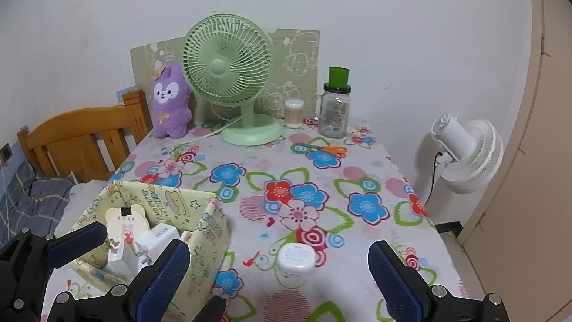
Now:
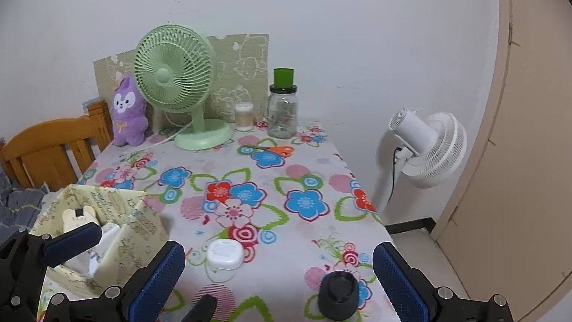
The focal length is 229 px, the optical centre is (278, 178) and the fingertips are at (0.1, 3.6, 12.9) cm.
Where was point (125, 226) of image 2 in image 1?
[197, 233]
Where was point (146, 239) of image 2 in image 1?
[214, 245]
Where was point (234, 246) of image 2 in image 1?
[307, 251]
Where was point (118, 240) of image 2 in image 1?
[192, 249]
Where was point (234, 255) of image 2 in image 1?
[307, 260]
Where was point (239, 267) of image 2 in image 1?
[312, 272]
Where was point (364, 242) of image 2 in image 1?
[422, 247]
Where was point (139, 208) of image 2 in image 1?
[210, 212]
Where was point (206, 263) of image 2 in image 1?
[275, 268]
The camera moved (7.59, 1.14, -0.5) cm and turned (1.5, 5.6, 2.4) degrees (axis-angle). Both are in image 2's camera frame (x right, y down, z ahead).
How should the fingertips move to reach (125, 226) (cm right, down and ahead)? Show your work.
Match in image 1: (197, 233)
Lens distortion: too large to triangulate
Estimated depth ≈ 22.2 cm
Right of the camera ≈ -18.1 cm
Down from the camera ≈ 5.7 cm
Offset = (right, down, depth) - fingertips = (-18.1, 5.7, 22.2) - (0.1, 3.6, 12.9) = (-18.2, 2.1, 9.3) cm
Between the fingers? no
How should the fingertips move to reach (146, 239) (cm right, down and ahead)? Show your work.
Match in image 1: (214, 245)
Lens distortion: too large to triangulate
Estimated depth ≈ 26.2 cm
Right of the camera ≈ -17.7 cm
Down from the camera ≈ 8.2 cm
Offset = (right, down, depth) - fingertips = (-17.7, 8.2, 26.2) - (0.1, 3.6, 12.9) = (-17.8, 4.6, 13.3) cm
Between the fingers? no
